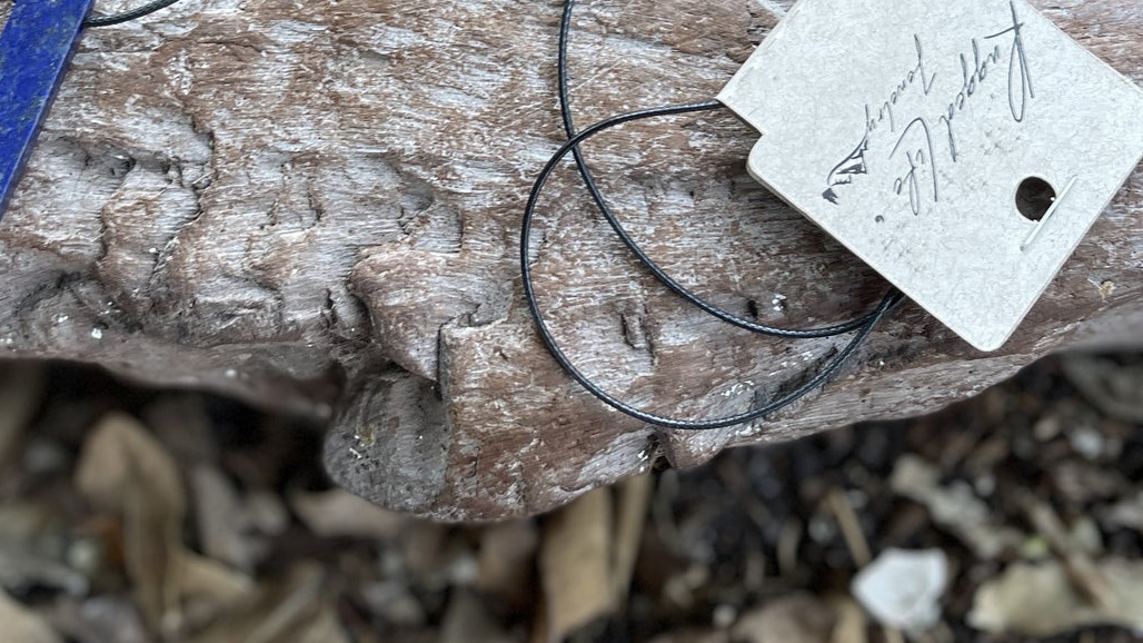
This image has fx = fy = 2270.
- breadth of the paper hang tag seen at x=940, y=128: 4.8 centimeters.
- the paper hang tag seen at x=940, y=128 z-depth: 29.4 centimeters.
